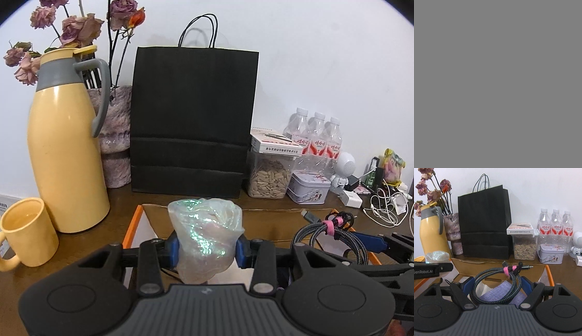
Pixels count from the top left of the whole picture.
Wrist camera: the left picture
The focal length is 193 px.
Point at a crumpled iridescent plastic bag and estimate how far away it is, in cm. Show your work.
Location: (205, 238)
Edges: (179, 243), (241, 234)
Apparent size = √((241 - 179)² + (243 - 234)²) = 63 px
Real size ≈ 4.1 cm
Depth = focal length · real size / apparent size = 193 · 4.1 / 63 = 12.6 cm
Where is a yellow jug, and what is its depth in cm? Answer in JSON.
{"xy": [67, 144], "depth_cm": 22.8}
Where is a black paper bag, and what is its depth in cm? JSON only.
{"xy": [191, 119], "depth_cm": 37.3}
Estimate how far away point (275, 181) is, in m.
0.432
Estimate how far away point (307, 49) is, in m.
0.382
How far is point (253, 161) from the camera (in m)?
0.419
